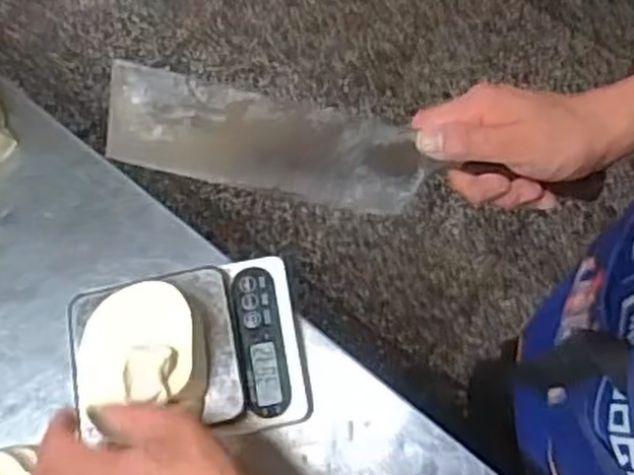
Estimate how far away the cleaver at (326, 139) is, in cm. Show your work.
Edge pixels: (110, 84), (503, 169)
Physical span ≈ 27.7 cm
Span in the image = √((503 − 110)² + (169 − 84)²) = 402 px
Focal length ≈ 790 px
Depth = focal length × physical span / span in the image = 790 × 27.7 / 402 = 54.4 cm
